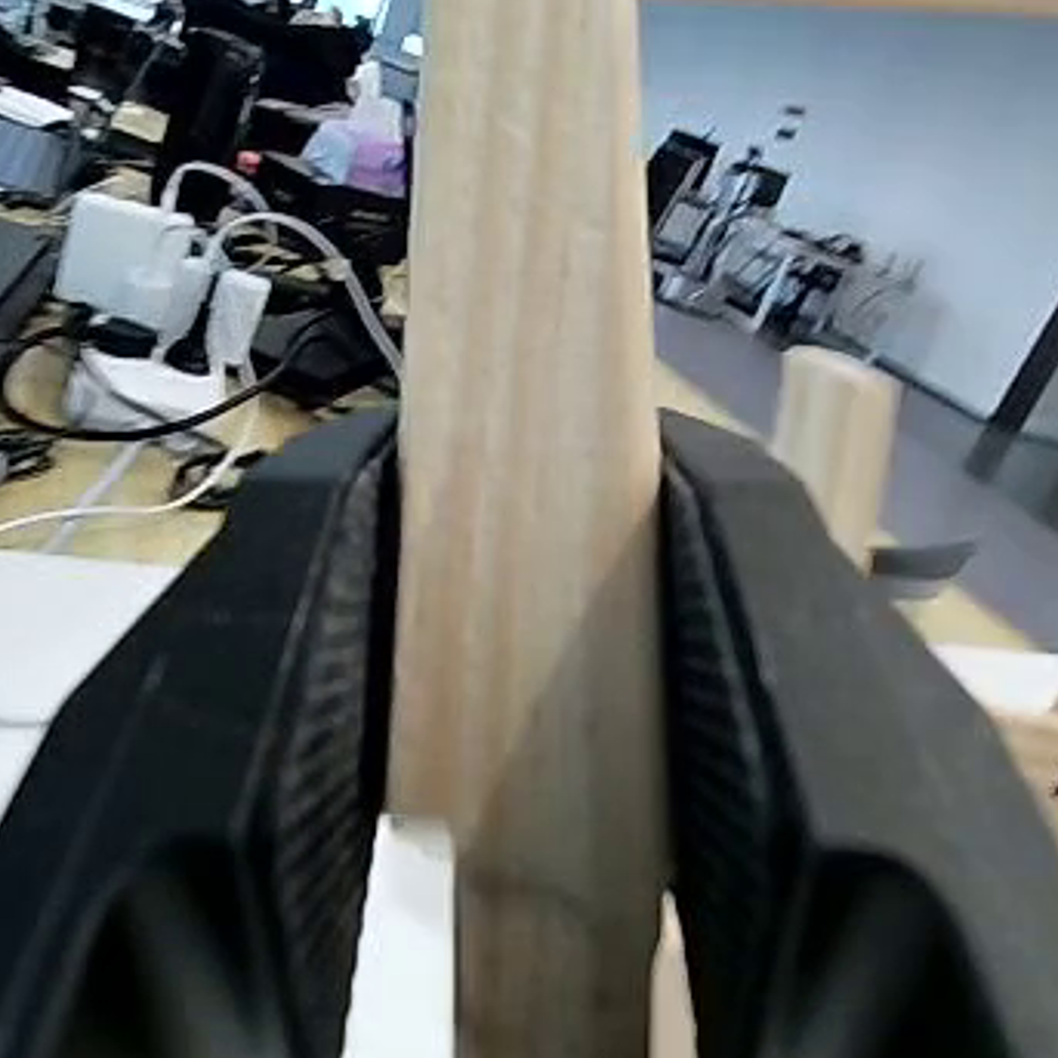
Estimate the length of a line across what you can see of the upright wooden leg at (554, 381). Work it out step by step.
Actual size ~ 2.2 cm
Opposite edges: (402, 384), (655, 380)
Size in the image = sqrt((655 - 402)**2 + (384 - 380)**2) = 253 px
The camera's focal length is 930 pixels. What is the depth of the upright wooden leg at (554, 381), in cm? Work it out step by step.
Distance from the camera = focal length * actual size / size in the image = 930 * 2.2 / 253 = 8.1 cm
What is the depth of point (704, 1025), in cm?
6.3
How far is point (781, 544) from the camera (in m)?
0.067
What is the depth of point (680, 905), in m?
0.069
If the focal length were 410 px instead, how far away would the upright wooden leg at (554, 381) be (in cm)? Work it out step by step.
Distance from the camera = focal length * actual size / size in the image = 410 * 2.2 / 253 = 3.6 cm
